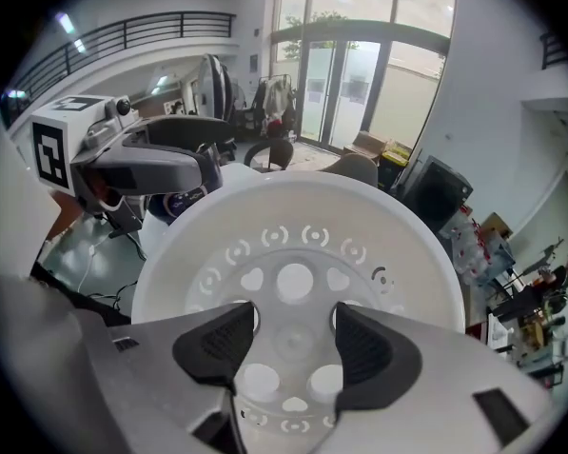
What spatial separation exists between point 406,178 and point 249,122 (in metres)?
4.607

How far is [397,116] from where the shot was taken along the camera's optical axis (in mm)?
1940

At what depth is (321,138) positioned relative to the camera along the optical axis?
3.373 metres

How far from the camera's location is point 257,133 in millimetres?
4142

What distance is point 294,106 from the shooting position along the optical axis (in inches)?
125.41

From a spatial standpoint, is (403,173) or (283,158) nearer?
(283,158)

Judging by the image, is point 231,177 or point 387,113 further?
point 387,113

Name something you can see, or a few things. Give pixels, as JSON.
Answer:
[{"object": "steamer tray", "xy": [300, 244]}]

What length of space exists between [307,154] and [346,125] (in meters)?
1.143

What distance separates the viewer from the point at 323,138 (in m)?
3.343

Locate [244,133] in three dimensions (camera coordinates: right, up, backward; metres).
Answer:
(-1.342, 3.084, -4.305)

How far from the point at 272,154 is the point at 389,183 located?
6.987 ft

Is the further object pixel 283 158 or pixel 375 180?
pixel 283 158

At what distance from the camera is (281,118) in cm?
327.2

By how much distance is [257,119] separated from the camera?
12.313ft

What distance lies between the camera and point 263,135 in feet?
12.811

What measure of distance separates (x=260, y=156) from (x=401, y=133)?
116.75 inches

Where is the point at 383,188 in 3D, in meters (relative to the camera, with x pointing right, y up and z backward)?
(1.858, 0.740, -2.331)
